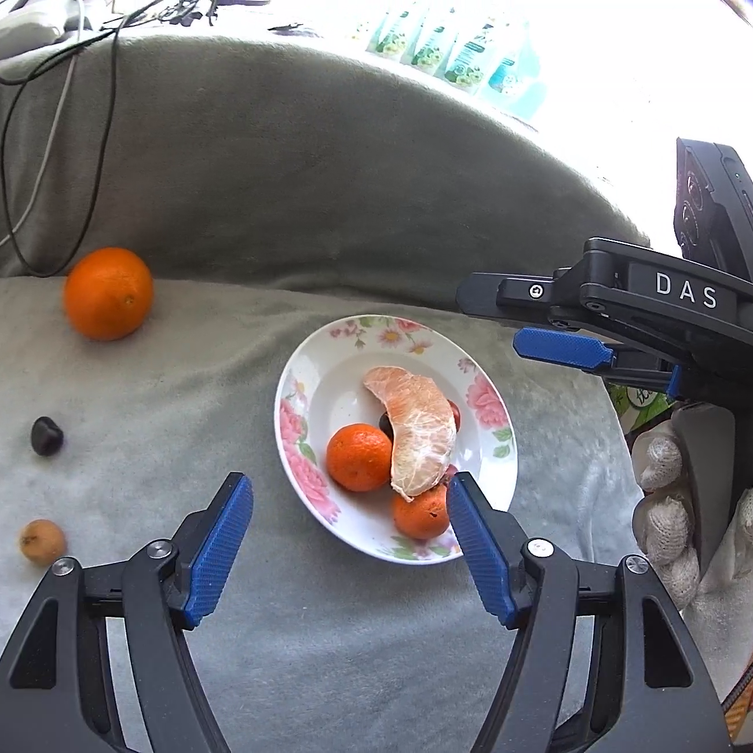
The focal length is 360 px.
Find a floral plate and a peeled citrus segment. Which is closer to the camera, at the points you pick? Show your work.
Floral plate: at (322, 395), depth ≈ 23.7 cm
Peeled citrus segment: at (419, 411), depth ≈ 21.0 cm
Depths: 21.0 < 23.7
Answer: peeled citrus segment
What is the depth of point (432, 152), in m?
0.22
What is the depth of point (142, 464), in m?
0.18
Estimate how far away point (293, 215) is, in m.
0.26
